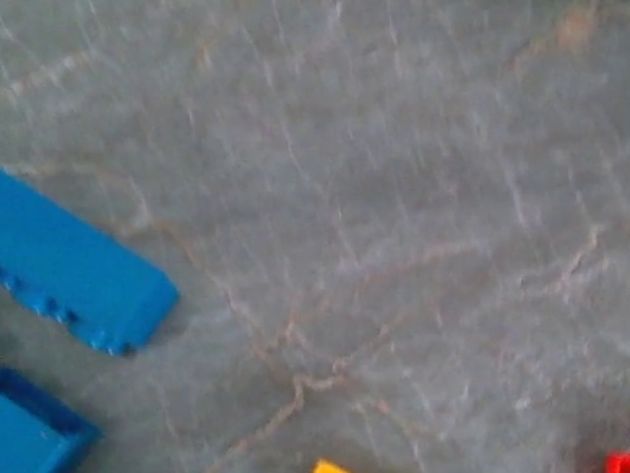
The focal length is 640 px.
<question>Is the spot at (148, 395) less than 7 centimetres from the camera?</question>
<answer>no</answer>
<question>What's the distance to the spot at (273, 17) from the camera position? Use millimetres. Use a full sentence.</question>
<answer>The estimated depth of the spot at (273, 17) from the camera is 211 millimetres.</answer>
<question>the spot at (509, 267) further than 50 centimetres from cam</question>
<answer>no</answer>
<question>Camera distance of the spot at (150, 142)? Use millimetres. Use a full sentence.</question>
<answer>The spot at (150, 142) appears at a camera distance of 198 millimetres.</answer>
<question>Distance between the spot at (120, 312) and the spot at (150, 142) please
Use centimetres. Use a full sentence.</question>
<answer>The straight-line distance between the spot at (120, 312) and the spot at (150, 142) is 6.3 centimetres.</answer>
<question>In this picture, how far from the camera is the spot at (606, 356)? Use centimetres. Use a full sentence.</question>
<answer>The camera is separated from the spot at (606, 356) by 19.0 centimetres.</answer>
